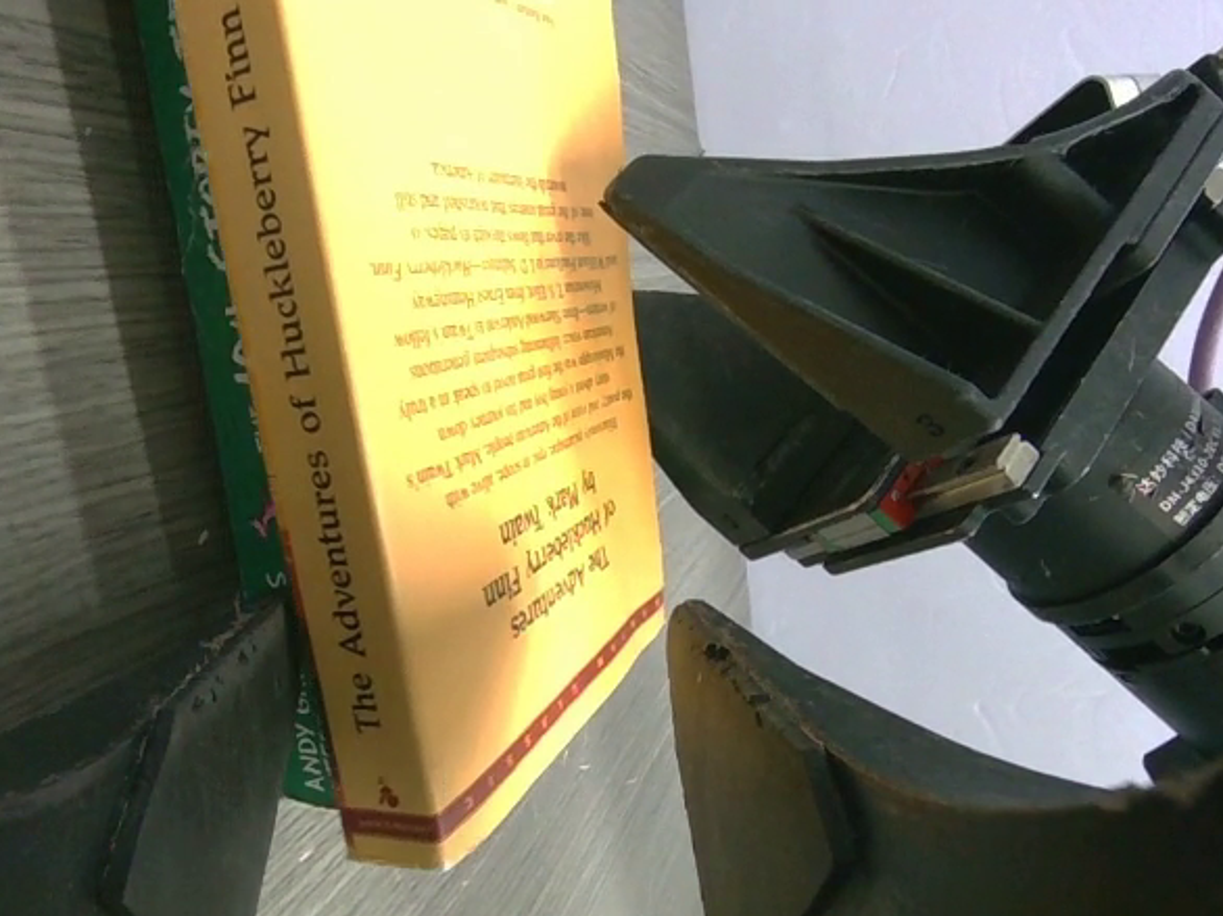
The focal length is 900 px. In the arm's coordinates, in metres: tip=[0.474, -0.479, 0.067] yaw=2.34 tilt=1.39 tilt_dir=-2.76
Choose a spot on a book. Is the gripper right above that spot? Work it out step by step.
Book: pixel (410, 119)
Where the gripper would land: (477, 614)
Offset right in the image: about -0.037 m
Offset up in the image: about 0.068 m
Image right, in the arm's axes = (cos(yaw), sin(yaw)) = (cos(2.34), sin(2.34)) = (-0.696, 0.718)
Image up, in the arm's axes = (-sin(yaw), cos(yaw)) = (-0.718, -0.696)
Move = offset right * image right + offset up * image up = -0.037 * (-0.696, 0.718) + 0.068 * (-0.718, -0.696) = (-0.023, -0.074) m
Target = tip + move = (0.474, -0.479) + (-0.023, -0.074) = (0.451, -0.553) m
Length of the move = sqrt((-0.023)^2 + (-0.074)^2) = 0.077 m
Lined up (within 0.02 m)? 0.077 >= 0.02, so no
